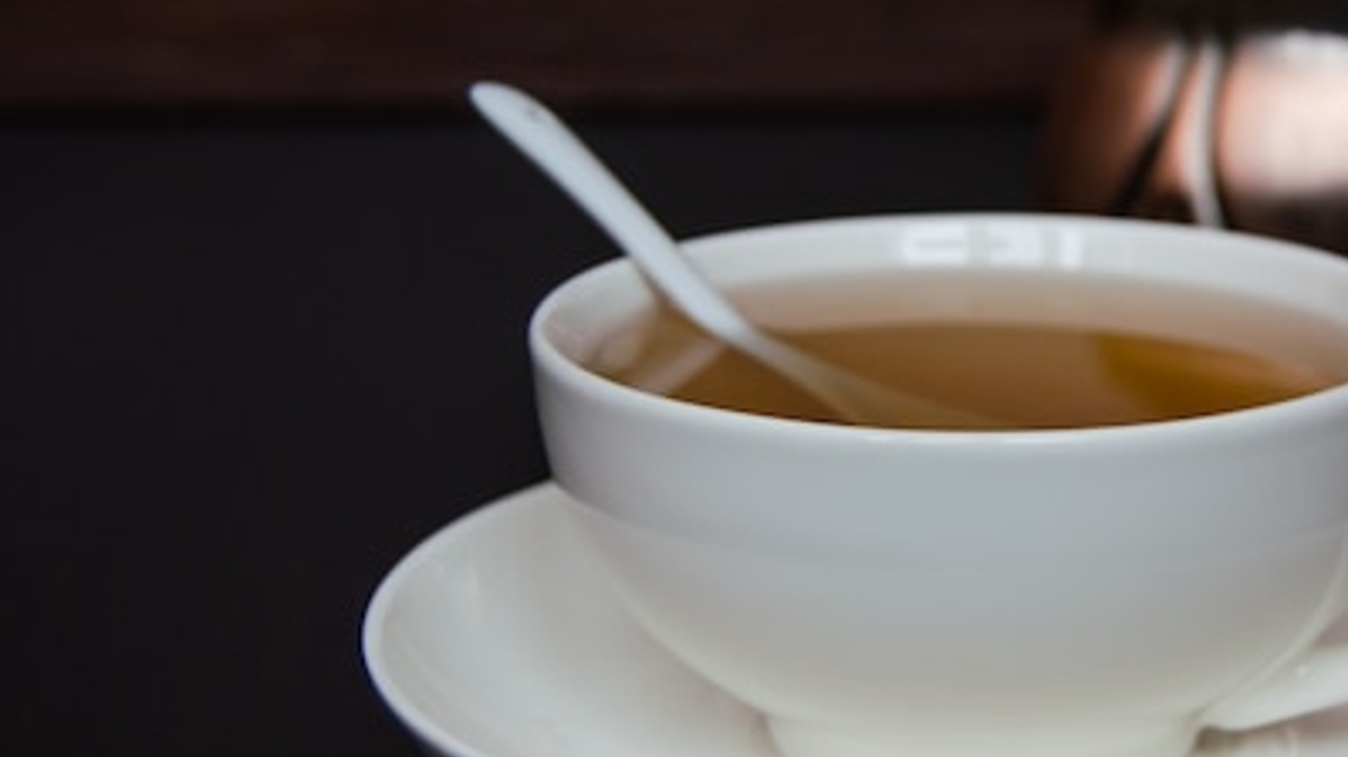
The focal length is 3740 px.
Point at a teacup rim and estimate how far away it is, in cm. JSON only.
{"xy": [1021, 434], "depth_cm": 39.7}
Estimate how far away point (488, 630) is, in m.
0.456
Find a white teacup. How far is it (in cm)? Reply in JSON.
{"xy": [1038, 528], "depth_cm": 39.9}
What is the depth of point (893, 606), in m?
0.403
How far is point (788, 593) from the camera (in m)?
0.407
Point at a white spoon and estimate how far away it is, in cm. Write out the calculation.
Position in the image: (687, 278)
Opposite edges: (471, 96), (998, 427)
Size in pixels = √((998 - 471)² + (427 - 96)²) = 622 px
Real size ≈ 7.8 cm
Depth = focal length · real size / size in pixels = 3740 · 7.8 / 622 = 46.9 cm
